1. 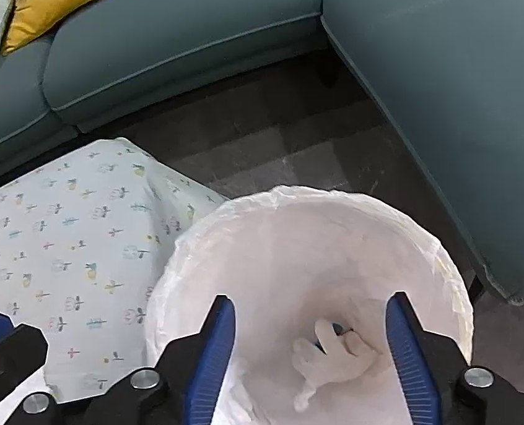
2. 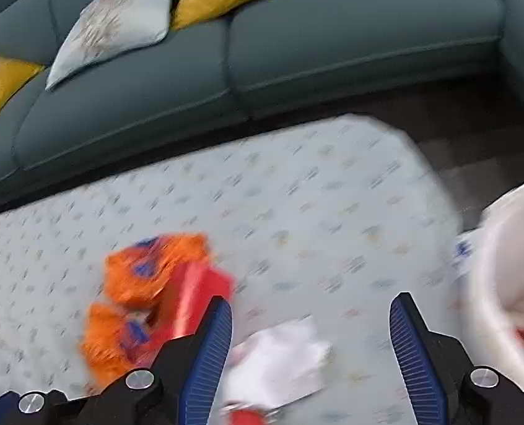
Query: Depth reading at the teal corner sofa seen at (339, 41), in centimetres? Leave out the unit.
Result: 80.0
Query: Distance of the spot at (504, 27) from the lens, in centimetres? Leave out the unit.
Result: 71.9
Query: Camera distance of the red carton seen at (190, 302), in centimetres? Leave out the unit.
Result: 34.4
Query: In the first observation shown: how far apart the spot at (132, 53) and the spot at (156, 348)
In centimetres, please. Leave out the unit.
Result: 69.7
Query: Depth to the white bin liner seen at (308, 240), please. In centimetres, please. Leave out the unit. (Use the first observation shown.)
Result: 38.7
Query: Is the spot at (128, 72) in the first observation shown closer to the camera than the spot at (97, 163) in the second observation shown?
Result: Yes.
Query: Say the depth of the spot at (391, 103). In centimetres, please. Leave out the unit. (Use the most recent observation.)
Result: 112.9
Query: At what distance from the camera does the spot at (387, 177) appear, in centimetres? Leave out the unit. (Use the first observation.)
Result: 89.5
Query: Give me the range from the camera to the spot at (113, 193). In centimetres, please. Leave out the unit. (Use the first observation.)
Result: 42.5
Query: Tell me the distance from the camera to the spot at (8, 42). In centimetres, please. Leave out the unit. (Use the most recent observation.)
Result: 125.6
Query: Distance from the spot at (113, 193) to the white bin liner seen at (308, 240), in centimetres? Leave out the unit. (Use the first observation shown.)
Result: 22.9
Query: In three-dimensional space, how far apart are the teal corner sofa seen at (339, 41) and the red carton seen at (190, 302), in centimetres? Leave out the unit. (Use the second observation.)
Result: 69.7
